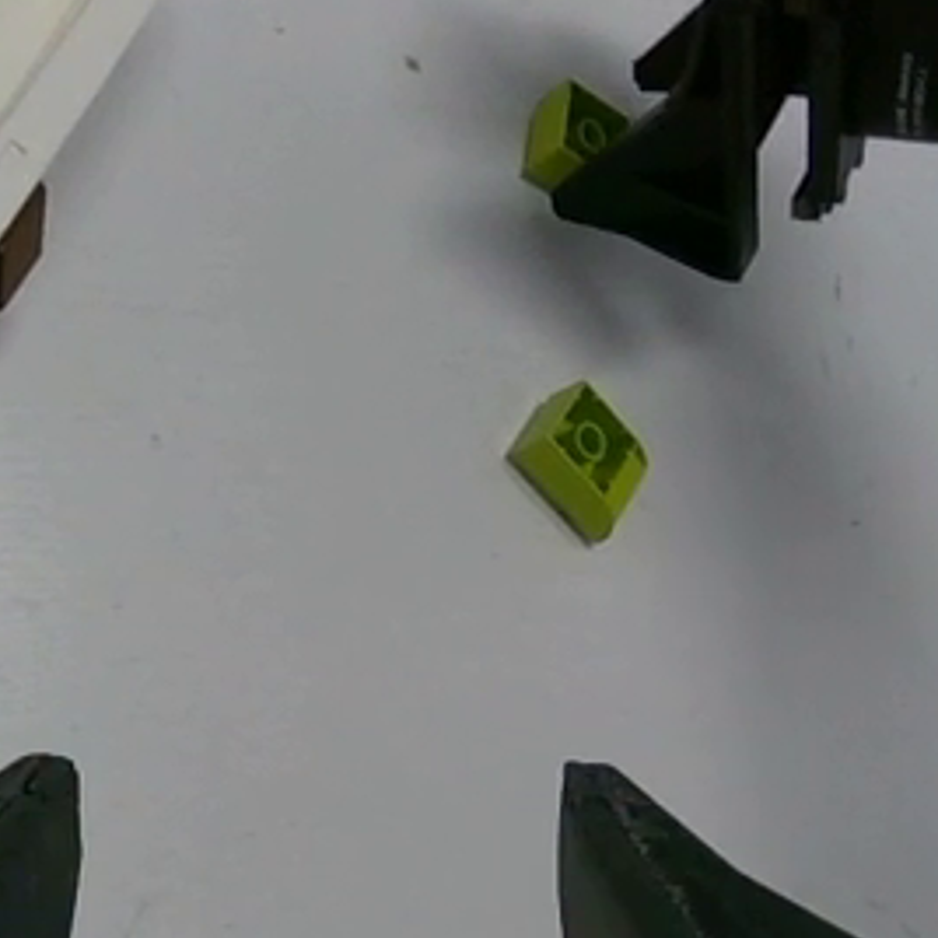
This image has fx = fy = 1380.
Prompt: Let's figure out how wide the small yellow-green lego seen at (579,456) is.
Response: Somewhere near 4.6 centimetres.

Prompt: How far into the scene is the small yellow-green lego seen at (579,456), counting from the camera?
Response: Roughly 47.9 centimetres.

